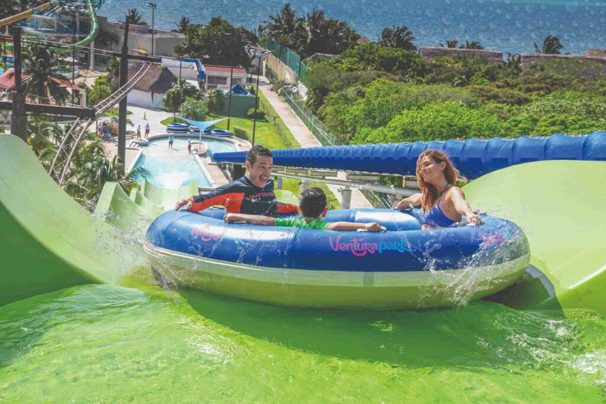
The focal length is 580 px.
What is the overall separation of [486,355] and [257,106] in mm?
47099

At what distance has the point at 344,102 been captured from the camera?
127 feet

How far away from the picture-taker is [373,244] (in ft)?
17.3

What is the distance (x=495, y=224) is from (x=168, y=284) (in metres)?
3.43

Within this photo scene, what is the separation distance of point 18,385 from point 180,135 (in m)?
39.0

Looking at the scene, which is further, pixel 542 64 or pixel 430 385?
pixel 542 64

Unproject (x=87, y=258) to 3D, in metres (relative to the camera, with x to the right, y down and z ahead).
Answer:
(-2.48, 0.65, 6.75)

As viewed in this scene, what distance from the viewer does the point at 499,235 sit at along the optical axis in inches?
215

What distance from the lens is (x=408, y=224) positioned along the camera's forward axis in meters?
6.60

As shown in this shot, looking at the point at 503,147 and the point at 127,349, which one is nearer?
the point at 127,349

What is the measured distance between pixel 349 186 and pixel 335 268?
9.65 meters

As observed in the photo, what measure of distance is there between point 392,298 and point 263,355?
4.38ft

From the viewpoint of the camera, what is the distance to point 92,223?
7.87 m

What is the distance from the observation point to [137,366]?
4.64m

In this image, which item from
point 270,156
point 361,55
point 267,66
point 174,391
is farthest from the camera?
point 267,66

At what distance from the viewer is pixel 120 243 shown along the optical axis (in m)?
7.69

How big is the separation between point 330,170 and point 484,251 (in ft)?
27.5

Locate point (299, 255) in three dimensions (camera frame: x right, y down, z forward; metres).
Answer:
(-0.03, 0.49, 5.34)

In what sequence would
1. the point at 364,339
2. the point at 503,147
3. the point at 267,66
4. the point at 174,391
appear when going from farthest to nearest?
the point at 267,66 → the point at 503,147 → the point at 364,339 → the point at 174,391

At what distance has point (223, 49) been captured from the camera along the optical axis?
6694 cm

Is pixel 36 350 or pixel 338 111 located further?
pixel 338 111

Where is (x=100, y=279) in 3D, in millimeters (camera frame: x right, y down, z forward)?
(-2234, 858, 6438)

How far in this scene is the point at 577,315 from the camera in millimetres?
5516
